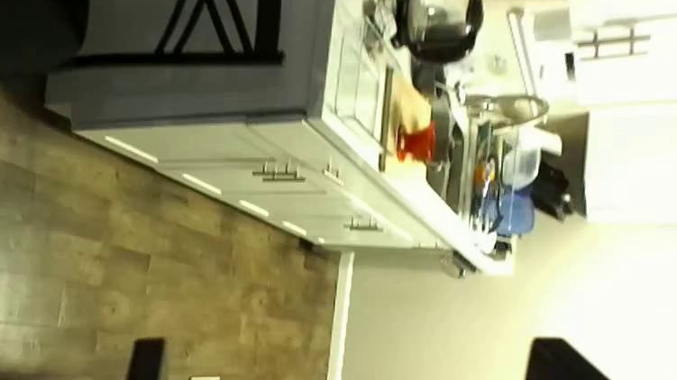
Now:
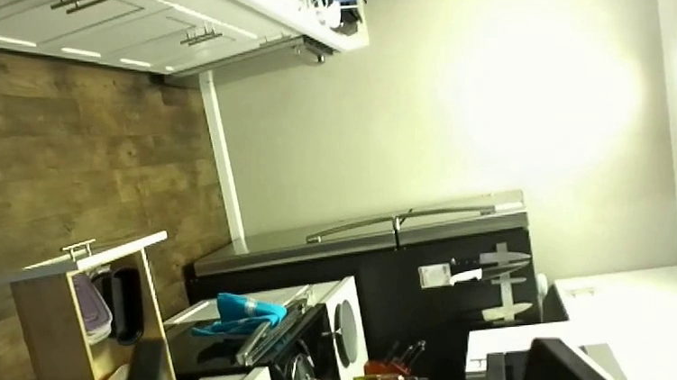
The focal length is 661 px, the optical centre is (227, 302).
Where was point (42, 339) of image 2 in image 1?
out of view
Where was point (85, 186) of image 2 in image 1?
[213, 320]
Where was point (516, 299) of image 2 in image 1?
out of view
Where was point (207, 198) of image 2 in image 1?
[314, 362]
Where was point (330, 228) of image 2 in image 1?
out of view
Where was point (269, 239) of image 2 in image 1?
out of view
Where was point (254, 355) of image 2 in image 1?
out of view
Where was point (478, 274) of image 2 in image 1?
out of view
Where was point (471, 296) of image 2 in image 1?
out of view
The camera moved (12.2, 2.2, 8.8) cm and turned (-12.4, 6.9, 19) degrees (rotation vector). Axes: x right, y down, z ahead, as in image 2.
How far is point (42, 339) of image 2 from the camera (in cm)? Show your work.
In image 1: out of view, so can't triangulate
Depth ≈ 165.0 cm
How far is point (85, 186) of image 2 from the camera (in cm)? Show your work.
In image 1: (213, 320)
Lens distortion: small
With the camera's turn undone = (213, 320) rotated by (12.4, -6.9, -19) degrees = (116, 195)
Shift in x = 116 − 85 = 31 px
Pixels from centre = 116 − 227 = -111 px
Depth = (focal length × move right − pixels from centre × move ahead) ÷ shift = (661 × 12.2 − (-111) × 8.8) ÷ 31 = (8064.2 − (-976.8)) ÷ 31 = 9041 ÷ 31 = 291.6 cm
